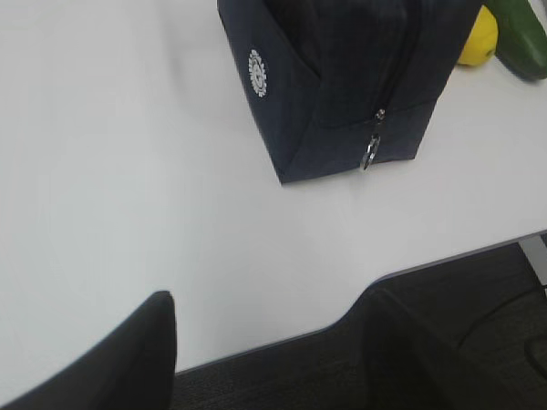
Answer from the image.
### Give the two-axis move, ignoring depth, that centers the gripper on the bag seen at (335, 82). Use inches. No need to be exact. Reply in plain English.
Translate 1 inch right and 2 inches up.

### Forward gap along the gripper's axis between gripper tips and the bag? Use inches. No need to be exact. Reply in plain English.
6 inches.

